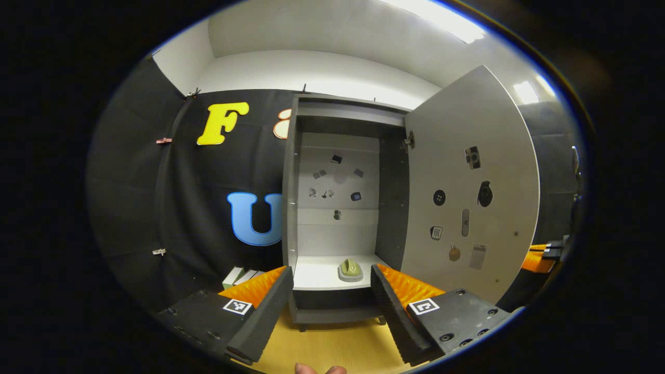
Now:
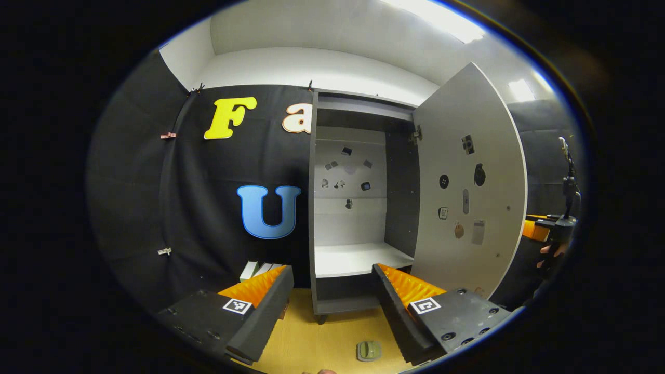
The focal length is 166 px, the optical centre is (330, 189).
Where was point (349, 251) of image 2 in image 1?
[334, 263]
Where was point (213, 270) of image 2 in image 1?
[205, 272]
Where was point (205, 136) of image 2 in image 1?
[198, 142]
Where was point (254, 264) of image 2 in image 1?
[240, 270]
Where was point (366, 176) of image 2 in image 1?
[356, 186]
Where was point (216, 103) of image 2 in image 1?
[210, 108]
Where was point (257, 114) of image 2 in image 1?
[249, 119]
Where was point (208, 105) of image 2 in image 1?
[202, 111]
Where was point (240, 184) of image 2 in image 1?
[231, 191]
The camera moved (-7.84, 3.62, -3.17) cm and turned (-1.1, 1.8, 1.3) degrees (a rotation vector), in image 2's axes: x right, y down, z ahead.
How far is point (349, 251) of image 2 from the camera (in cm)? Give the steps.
Match in image 1: (334, 263)
Lens distortion: too large to triangulate
Depth ≈ 64.9 cm
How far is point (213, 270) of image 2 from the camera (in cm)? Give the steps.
Match in image 1: (205, 272)
Lens distortion: too large to triangulate
Depth ≈ 66.9 cm
